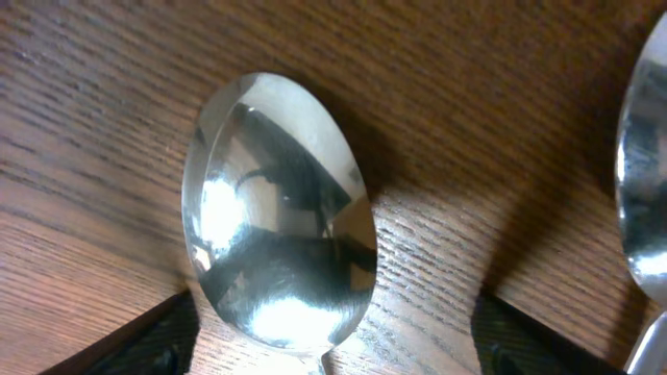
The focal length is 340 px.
Should you shift left or right to be lined up with the shiny metal spoon located at [278, 227]?
=> left
vertical distance from gripper axis to the shiny metal spoon located at [278, 227] (end-effector frame)?
=> up 34 mm
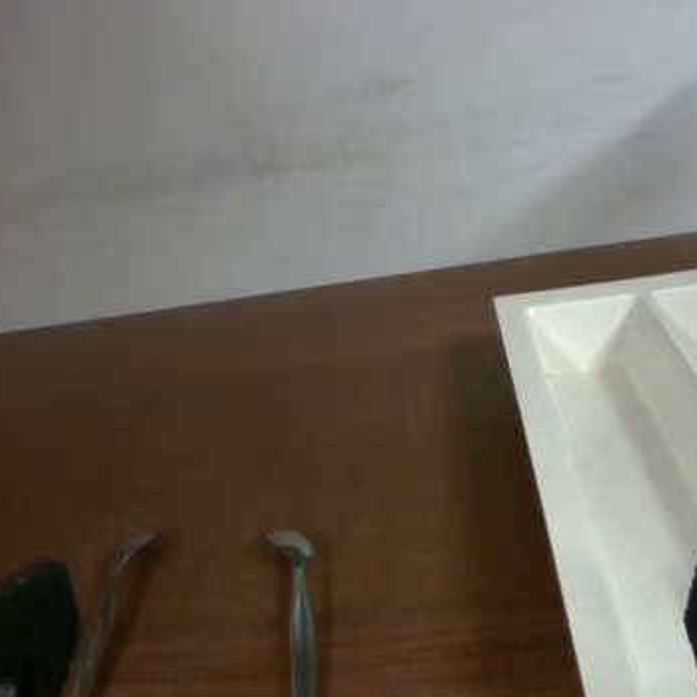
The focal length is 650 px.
Should you shift left or right to be lined up with the thin metal utensil located at [294, 546]?
=> left
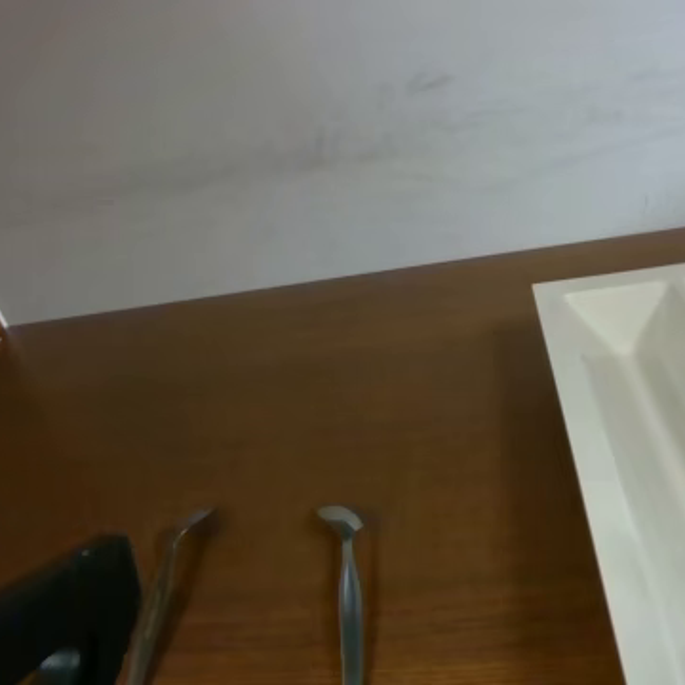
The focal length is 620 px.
Should you shift left or right to be lined up with the thin metal utensil located at [162, 583]?
=> left
